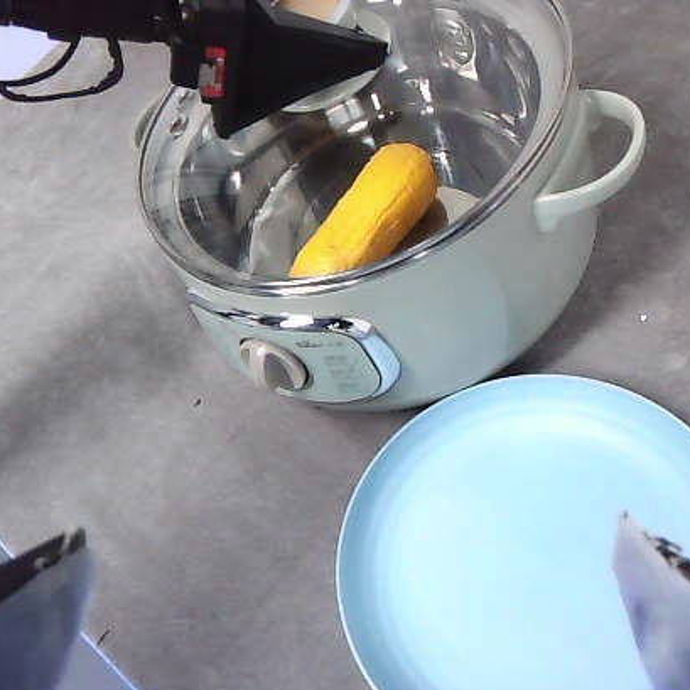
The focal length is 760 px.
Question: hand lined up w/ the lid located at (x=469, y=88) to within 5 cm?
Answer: Nope

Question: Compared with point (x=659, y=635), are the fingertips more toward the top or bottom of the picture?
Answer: Top

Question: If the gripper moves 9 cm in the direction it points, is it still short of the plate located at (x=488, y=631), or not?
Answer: Yep

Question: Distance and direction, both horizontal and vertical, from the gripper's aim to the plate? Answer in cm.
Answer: 6.4 cm right, 17.0 cm down

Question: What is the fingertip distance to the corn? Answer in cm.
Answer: About 33.4 cm

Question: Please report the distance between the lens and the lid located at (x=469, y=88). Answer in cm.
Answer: About 46.6 cm

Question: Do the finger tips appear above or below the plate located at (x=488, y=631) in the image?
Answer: Above

